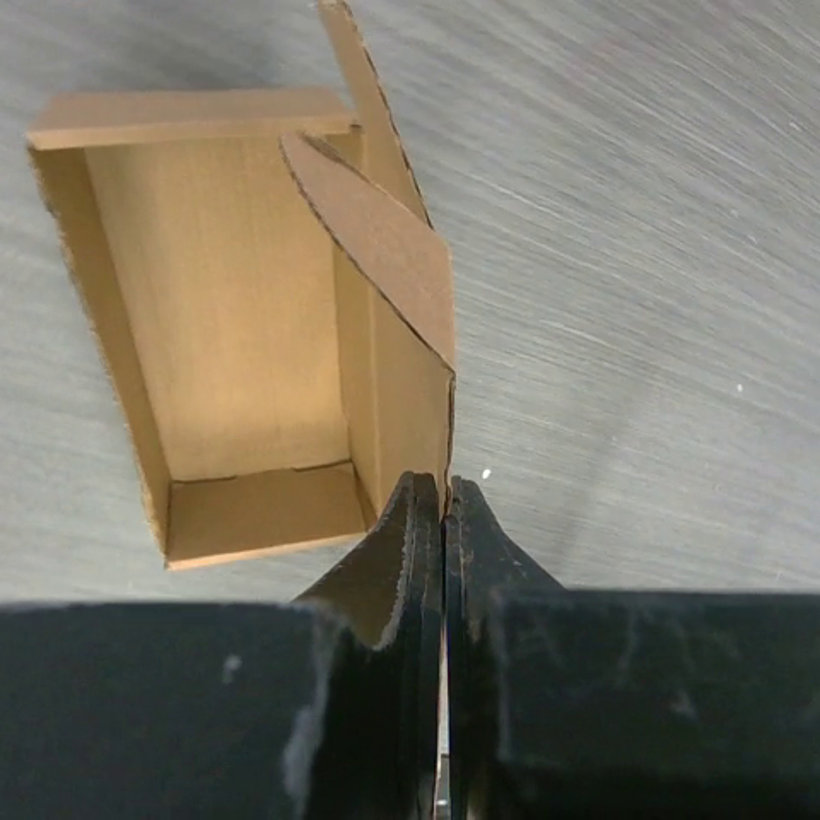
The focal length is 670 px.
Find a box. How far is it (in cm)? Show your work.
Location: (258, 263)
Opposite edges: (202, 92), (348, 537)
Span in the image = sqrt((348 - 202)^2 + (537 - 92)^2) = 468 px
Real span ≈ 18.4 cm
Distance from the camera = focal length * real span / span in the image = 670 * 18.4 / 468 = 26.3 cm
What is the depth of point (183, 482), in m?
0.319
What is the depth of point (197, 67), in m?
0.272
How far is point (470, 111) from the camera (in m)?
0.313
